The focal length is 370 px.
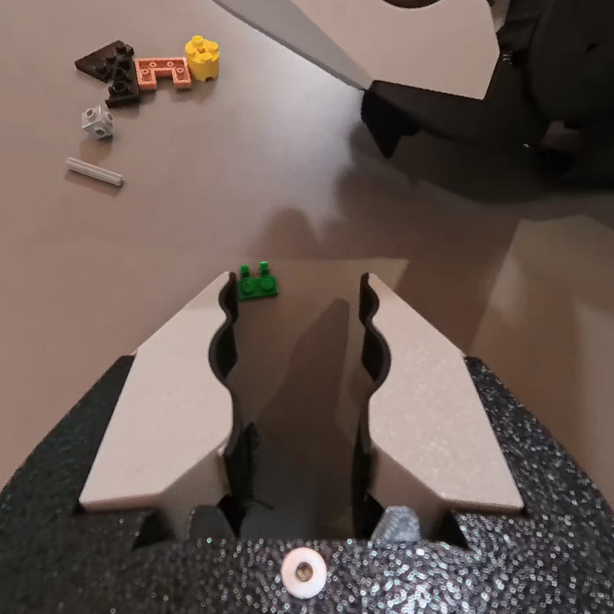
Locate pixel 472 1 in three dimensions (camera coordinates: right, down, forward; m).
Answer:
(0.048, -0.089, 0.112)

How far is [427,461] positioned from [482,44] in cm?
12.5

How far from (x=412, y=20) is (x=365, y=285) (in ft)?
0.256

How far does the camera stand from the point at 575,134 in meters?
0.184

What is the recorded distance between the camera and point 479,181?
0.652 feet

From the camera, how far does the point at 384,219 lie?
0.590ft

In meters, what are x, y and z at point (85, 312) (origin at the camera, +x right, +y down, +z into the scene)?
(-0.085, 0.002, 0.141)

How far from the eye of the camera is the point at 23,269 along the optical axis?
141 mm

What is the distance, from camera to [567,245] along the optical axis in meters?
0.195

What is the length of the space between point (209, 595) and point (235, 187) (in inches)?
6.13

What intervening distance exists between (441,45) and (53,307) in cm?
16.0

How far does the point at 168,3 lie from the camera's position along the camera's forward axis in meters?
0.201

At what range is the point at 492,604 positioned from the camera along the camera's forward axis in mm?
47

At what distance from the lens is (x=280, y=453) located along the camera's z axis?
0.448 feet

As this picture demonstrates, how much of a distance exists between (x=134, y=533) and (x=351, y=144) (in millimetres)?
186

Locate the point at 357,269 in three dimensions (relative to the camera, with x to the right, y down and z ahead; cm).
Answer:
(2.3, -1.7, 16.8)

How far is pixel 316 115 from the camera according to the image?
19.4 cm
